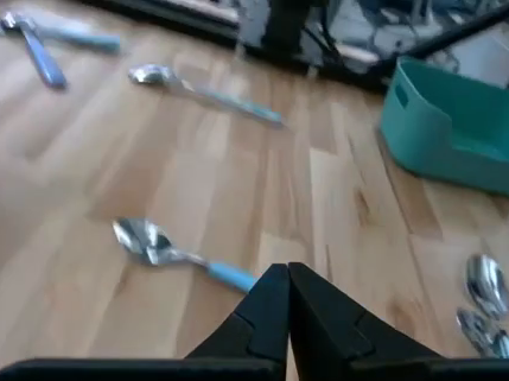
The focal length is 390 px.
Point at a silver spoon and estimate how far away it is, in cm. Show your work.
Location: (156, 75)
Edge pixels: (132, 69), (272, 110)
Size in pixels = √((272 − 132)² + (110 − 69)²) = 146 px
Actual size ≈ 16.5 cm
Depth = focal length × actual size ÷ size in pixels = 390 × 16.5 ÷ 146 = 44.1 cm
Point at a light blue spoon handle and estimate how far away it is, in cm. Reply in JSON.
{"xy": [106, 43], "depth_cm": 45.0}
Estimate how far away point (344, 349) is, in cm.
6.1
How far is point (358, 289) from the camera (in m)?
0.286
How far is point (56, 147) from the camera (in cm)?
30.8
